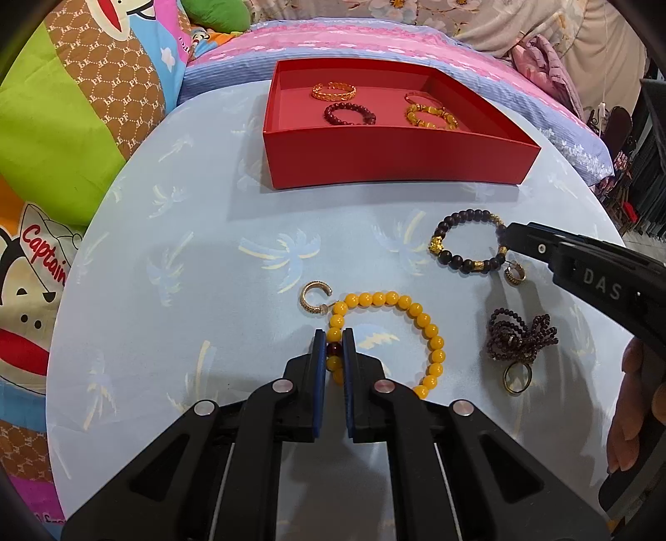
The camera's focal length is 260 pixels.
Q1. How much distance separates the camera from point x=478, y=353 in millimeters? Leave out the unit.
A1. 123

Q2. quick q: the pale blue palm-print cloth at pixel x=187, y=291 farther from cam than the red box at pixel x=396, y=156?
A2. no

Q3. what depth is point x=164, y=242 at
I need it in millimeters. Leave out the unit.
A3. 156

